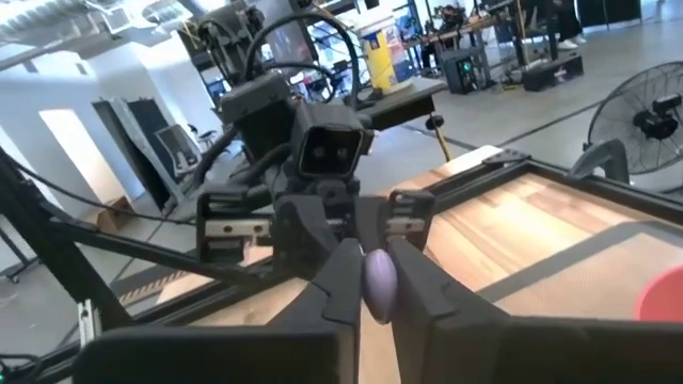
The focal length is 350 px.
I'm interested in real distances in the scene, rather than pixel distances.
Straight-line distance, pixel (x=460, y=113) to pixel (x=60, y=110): 198.7in.
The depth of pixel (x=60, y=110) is 173.3in.
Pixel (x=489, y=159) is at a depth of 25.4in.
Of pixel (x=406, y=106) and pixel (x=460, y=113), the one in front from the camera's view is pixel (x=406, y=106).
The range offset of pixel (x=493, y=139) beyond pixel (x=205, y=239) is 112.0in.
